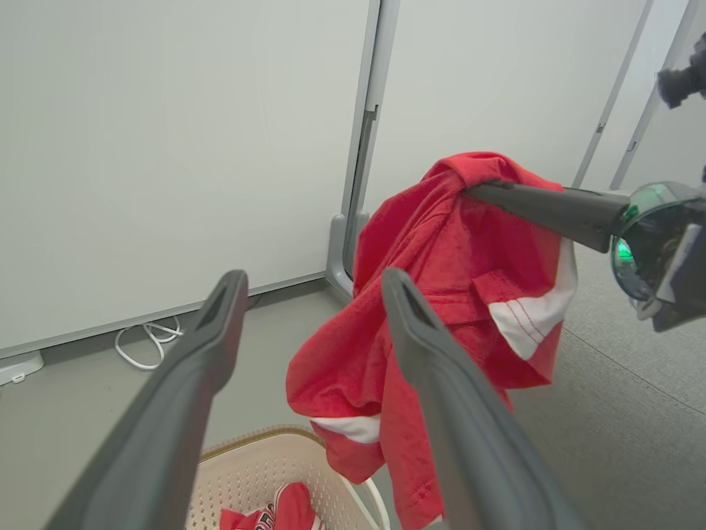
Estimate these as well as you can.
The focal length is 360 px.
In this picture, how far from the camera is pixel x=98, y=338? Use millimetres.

Roughly 748mm.

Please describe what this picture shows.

The picture shows a red and white garment hanging from a dark robotic gripper near a beige basket containing red items, with a second gripper in the foreground and pale panels behind.

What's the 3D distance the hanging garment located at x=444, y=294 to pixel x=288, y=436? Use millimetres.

Roughly 361mm.

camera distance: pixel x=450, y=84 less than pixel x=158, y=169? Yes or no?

No.

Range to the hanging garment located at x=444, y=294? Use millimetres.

Roughly 211mm.

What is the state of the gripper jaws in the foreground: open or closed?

The gripper jaws in the foreground are open.

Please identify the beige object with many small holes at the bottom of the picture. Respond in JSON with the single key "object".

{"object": "basket"}

